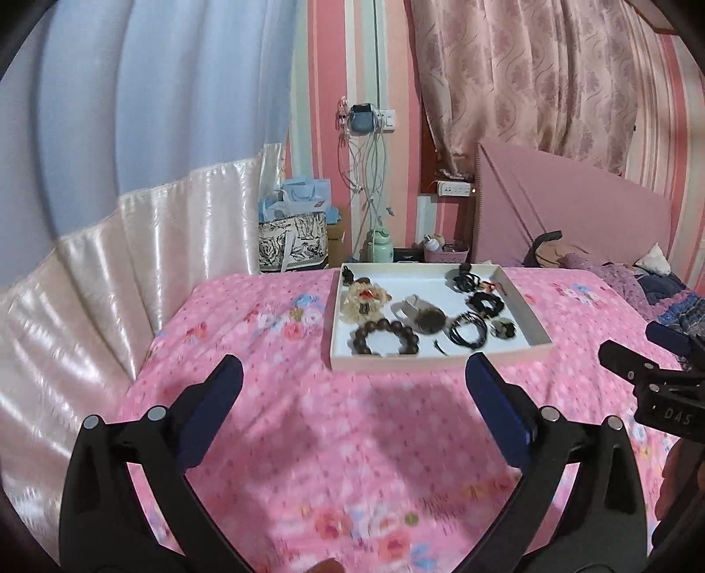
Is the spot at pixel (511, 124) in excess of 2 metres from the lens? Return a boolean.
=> False
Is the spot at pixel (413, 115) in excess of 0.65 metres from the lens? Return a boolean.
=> True
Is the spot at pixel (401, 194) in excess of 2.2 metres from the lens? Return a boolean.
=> False
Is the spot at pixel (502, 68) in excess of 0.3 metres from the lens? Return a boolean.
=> True
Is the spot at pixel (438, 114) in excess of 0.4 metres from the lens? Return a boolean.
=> True
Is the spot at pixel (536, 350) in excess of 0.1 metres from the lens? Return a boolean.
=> True
